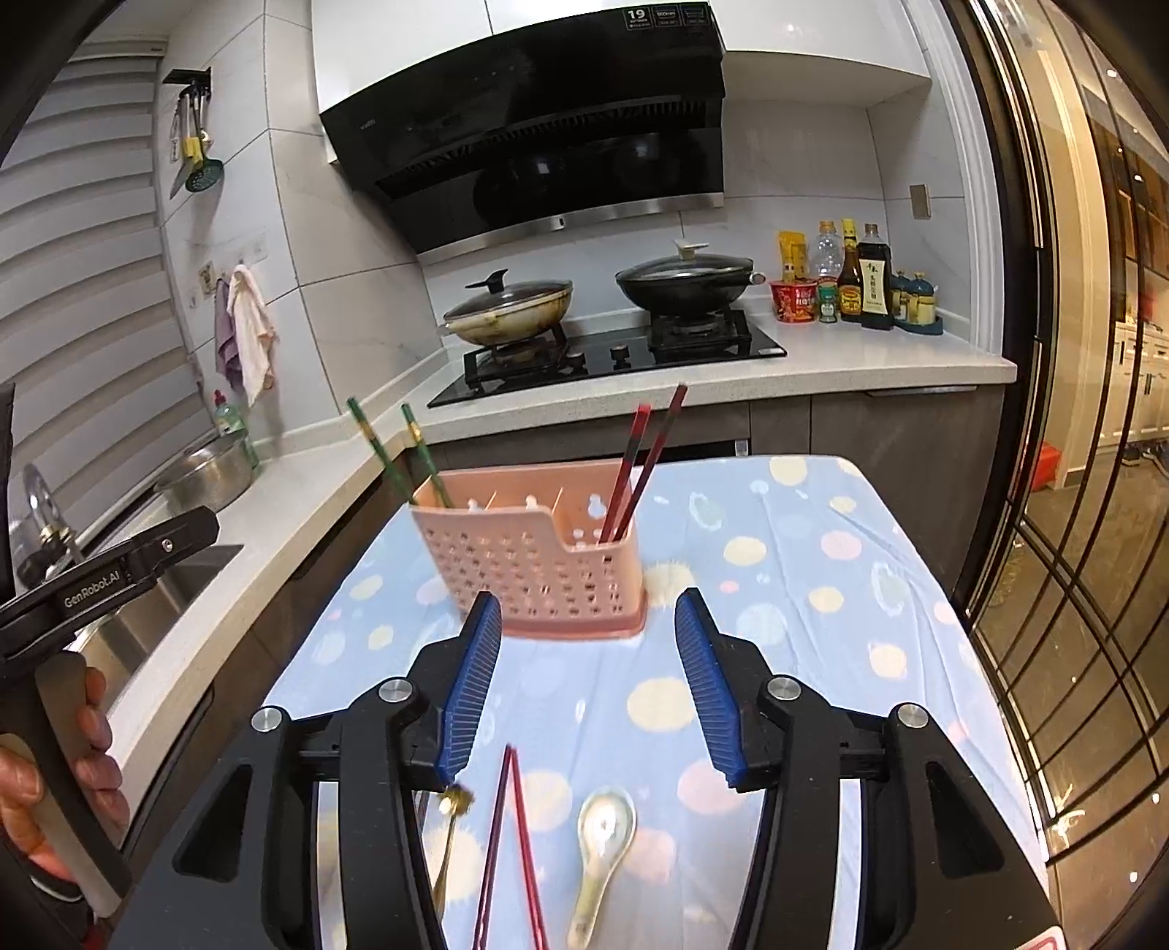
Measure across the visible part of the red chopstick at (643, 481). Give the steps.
Physical span ≈ 13.2 cm
Opposite edges: (618, 540), (685, 383)
Span in pixels = √((685 − 618)² + (540 − 383)²) = 171 px
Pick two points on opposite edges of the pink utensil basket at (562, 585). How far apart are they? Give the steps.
Physical span ≈ 15.7 cm
Opposite edges: (523, 466), (534, 637)
Span in pixels = √((534 − 523)² + (637 − 466)²) = 171 px
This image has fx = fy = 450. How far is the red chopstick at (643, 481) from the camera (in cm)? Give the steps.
Distance = focal length × physical span ÷ span in pixels = 450 × 13.2 ÷ 171 = 34.7 cm
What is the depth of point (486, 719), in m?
0.33
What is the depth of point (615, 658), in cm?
36.8
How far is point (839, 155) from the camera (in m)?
0.89
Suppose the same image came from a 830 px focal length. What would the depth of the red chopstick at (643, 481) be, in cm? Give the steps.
Distance = focal length × physical span ÷ span in pixels = 830 × 13.2 ÷ 171 = 64.1 cm
